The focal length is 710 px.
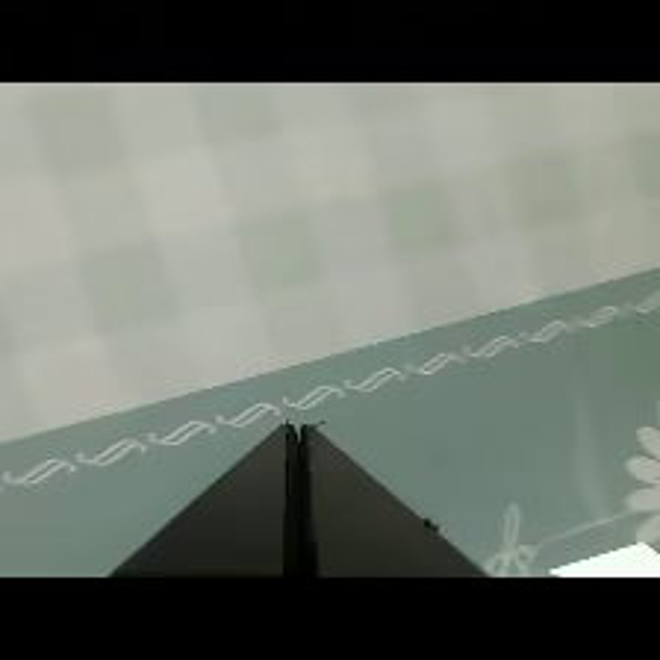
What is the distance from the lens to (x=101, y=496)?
34.7cm

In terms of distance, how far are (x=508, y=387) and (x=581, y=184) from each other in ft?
0.434

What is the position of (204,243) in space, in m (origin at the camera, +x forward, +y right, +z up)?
(0.364, -0.053, 0.051)

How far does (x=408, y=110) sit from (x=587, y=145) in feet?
0.382

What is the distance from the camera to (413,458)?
0.386m

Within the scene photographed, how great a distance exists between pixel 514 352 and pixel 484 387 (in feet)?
0.090

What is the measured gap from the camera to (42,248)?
0.345m

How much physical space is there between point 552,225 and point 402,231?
0.311 ft

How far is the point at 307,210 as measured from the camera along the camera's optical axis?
37.9 centimetres

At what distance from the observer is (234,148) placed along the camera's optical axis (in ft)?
1.221

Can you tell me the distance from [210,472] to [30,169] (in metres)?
0.174

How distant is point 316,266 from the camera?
1.241 feet

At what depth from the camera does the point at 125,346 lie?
1.154ft

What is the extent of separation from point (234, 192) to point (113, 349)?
0.334 feet

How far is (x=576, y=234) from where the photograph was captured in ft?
1.376

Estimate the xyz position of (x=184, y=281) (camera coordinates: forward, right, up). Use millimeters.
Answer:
(360, -63, 31)

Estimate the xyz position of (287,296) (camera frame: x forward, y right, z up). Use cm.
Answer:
(37.3, -1.1, 2.4)

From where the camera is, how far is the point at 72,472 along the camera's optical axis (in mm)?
344
